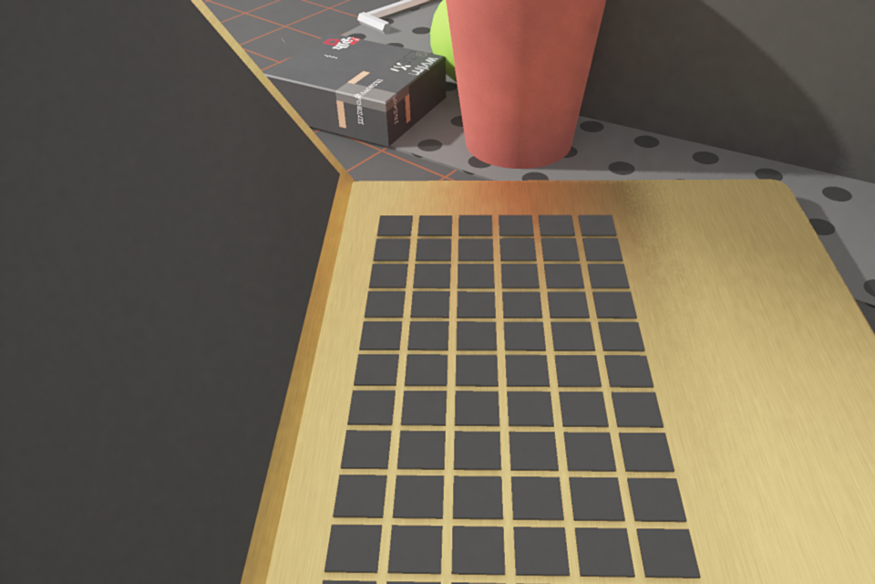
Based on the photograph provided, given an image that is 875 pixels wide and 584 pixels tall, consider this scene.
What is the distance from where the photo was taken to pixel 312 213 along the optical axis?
13.76 inches

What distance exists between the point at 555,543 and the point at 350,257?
0.542 feet

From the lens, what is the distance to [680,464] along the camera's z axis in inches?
10.26

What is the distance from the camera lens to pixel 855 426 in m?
0.271

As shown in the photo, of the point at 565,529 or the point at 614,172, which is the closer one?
the point at 565,529

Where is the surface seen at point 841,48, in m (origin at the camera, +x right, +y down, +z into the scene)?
(0.198, -0.119, 0.381)

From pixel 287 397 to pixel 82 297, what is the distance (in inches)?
3.32

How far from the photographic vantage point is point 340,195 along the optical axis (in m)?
0.383

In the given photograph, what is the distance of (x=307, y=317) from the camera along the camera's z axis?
312 millimetres

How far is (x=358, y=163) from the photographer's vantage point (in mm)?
442

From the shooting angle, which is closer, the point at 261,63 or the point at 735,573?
the point at 735,573

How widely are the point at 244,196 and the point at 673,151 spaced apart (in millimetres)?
251

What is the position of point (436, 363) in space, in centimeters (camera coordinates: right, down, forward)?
(-0.1, 2.7, 29.8)

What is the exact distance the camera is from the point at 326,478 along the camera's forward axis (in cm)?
26.0

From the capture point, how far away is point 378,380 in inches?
11.51

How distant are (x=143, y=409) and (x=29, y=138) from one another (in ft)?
0.279

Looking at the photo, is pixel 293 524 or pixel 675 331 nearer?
pixel 293 524
